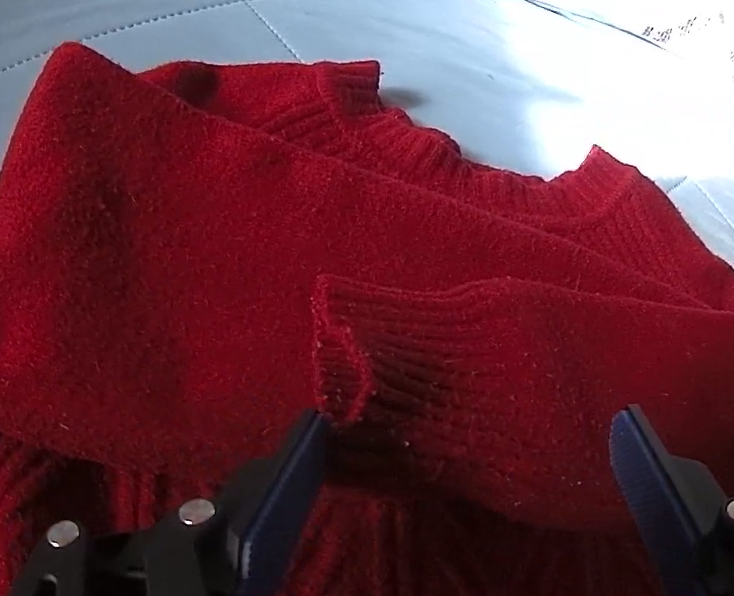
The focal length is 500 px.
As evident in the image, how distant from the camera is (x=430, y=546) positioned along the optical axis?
138 mm

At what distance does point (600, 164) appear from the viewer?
0.247 m

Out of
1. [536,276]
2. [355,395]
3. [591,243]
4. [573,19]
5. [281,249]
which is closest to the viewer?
[355,395]

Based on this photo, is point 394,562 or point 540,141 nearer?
point 394,562

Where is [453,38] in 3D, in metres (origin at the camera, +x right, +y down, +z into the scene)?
(0.054, -0.181, 0.310)

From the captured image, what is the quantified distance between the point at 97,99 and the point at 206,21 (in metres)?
0.126

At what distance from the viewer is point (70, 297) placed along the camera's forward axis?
0.422ft

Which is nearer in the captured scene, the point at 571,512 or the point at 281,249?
the point at 571,512

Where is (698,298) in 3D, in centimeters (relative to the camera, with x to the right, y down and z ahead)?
(18.2, 0.2, 23.1)

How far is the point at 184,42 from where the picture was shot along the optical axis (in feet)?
0.766

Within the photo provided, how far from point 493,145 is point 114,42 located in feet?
0.723

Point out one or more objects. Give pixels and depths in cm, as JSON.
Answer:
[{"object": "small red knitted sweater", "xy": [209, 266], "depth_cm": 15.6}]

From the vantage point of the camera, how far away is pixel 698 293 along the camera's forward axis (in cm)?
23.3

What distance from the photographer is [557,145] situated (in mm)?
277

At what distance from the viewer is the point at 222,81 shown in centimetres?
21.4

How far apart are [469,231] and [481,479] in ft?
0.320

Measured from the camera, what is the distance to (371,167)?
0.681 ft

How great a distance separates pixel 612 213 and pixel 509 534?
17.6 centimetres
